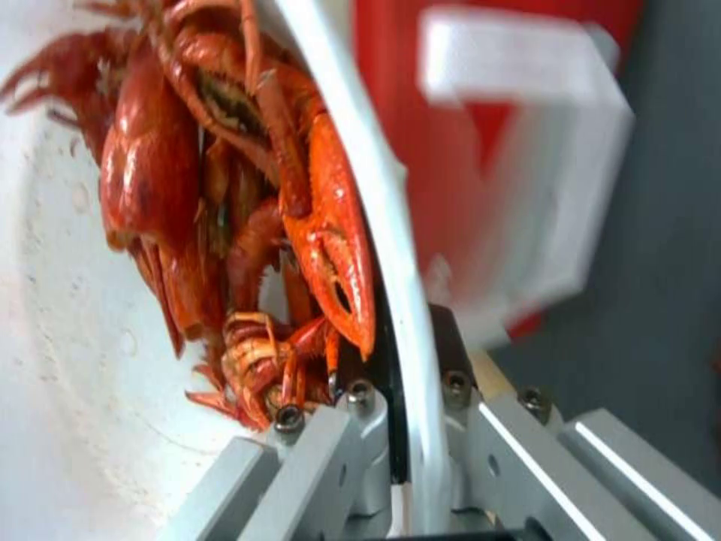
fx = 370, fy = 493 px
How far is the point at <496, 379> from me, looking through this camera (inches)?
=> 19.2 inches from the camera.
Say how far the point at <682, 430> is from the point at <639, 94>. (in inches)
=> Roughly 9.0 inches.
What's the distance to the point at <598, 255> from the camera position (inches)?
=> Roughly 14.5 inches from the viewpoint.
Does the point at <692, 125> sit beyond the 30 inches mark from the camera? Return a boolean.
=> false
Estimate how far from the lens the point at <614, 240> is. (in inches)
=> 14.0 inches or so.
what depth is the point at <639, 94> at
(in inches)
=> About 12.9 inches from the camera.
